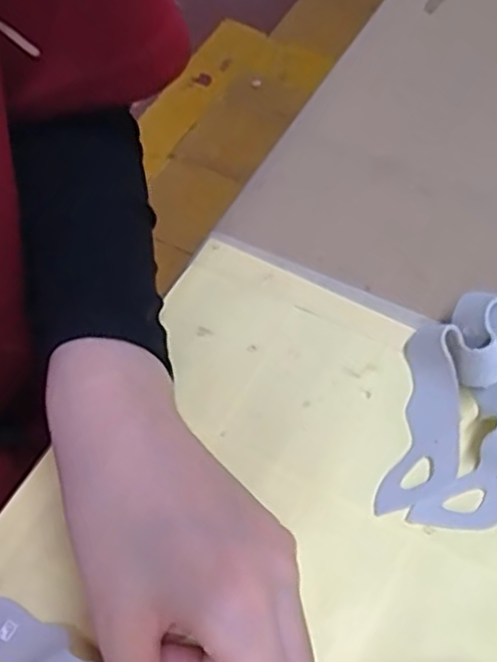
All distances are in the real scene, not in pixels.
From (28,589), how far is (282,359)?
14.9 centimetres

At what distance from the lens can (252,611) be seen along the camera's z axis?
0.198 m

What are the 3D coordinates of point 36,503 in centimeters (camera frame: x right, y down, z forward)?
(-8.9, 7.3, 28.1)

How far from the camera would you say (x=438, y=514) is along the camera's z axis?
27.3 centimetres

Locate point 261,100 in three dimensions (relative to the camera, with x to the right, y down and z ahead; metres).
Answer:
(0.027, -0.434, 1.414)

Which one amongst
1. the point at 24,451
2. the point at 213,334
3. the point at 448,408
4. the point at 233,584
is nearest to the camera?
the point at 233,584

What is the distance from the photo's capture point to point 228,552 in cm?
20.9

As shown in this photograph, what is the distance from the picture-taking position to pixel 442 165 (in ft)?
1.263

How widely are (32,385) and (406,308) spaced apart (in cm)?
19.2

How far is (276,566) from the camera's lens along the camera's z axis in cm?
21.5

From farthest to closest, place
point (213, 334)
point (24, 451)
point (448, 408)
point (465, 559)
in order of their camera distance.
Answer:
1. point (24, 451)
2. point (213, 334)
3. point (448, 408)
4. point (465, 559)

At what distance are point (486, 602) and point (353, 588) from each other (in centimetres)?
5.3

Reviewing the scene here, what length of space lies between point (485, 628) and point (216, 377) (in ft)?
0.519

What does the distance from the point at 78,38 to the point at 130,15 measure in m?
0.024

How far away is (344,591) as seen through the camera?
10.22 inches

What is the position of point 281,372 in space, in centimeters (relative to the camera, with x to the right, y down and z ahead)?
(1.5, 2.1, 31.7)

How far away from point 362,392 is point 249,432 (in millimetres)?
55

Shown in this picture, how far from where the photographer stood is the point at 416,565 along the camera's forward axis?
263 millimetres

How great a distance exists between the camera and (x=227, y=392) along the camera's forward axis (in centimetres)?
31.3

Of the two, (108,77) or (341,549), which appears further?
(108,77)

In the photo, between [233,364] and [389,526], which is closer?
[389,526]

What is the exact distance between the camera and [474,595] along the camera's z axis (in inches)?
10.03

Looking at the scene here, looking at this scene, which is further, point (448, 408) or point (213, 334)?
point (213, 334)
